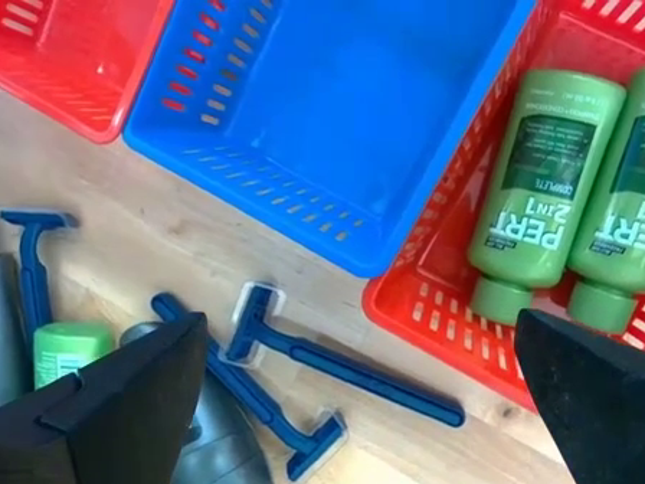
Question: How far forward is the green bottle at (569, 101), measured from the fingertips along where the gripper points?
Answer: Approx. 8.2 cm

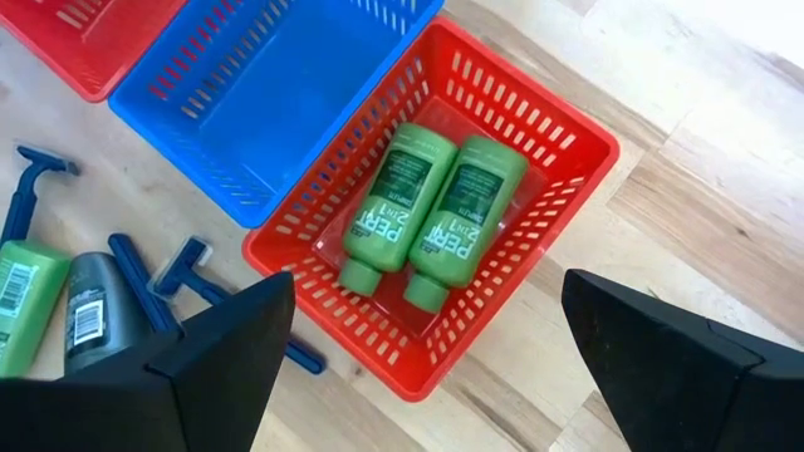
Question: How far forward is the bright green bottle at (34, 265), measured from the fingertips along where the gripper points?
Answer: Approx. 12.4 cm

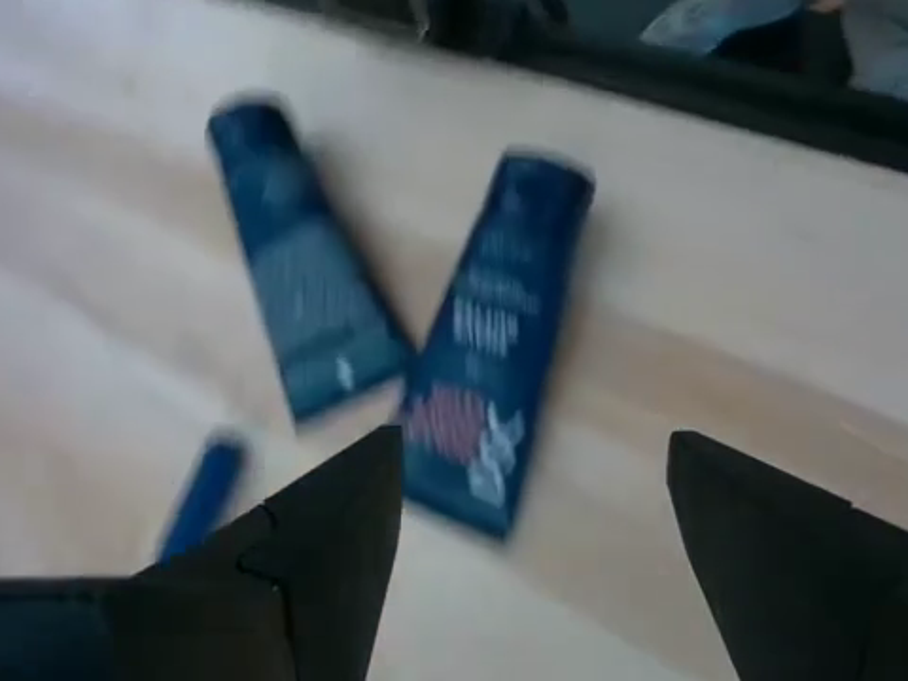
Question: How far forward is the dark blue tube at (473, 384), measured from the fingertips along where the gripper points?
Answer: Approx. 5.8 cm

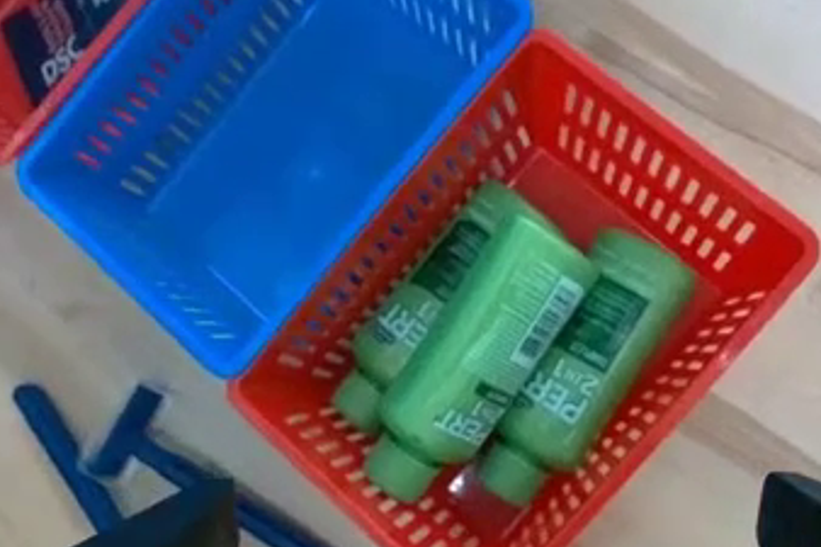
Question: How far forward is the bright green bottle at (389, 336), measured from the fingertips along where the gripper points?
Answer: Approx. 16.6 cm

